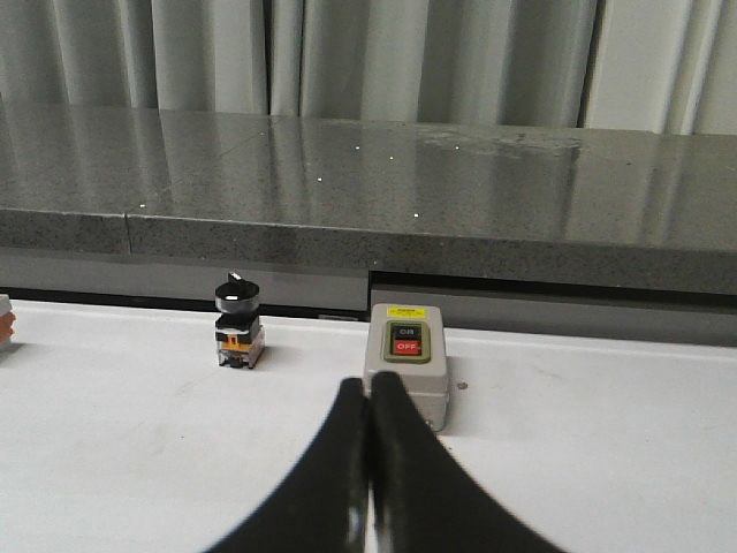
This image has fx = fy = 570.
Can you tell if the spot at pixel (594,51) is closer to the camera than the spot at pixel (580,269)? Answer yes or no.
no
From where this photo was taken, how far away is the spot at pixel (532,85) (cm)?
108.5
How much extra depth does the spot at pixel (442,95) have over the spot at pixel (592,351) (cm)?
62.8
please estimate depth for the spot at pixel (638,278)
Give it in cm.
48.8
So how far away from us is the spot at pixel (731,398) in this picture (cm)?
44.6
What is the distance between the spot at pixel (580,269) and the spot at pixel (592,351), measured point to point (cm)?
7.5
